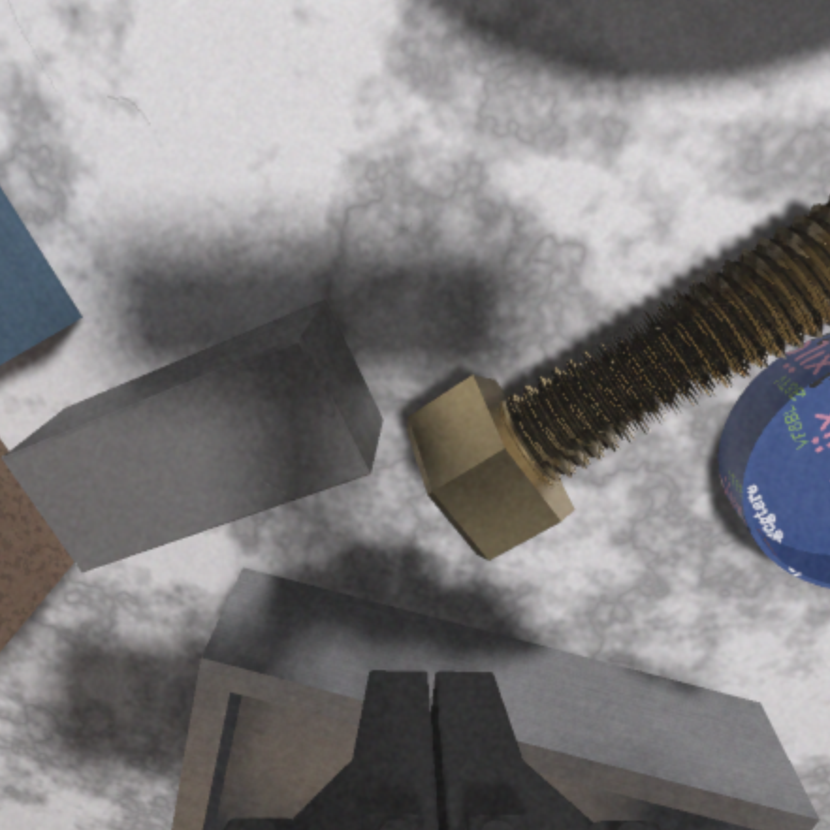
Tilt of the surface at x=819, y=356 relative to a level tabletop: 89°
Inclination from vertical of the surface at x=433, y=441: 30°
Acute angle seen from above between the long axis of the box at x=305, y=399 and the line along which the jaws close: 26°
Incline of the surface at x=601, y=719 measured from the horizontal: 90°
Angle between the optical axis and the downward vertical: 25°
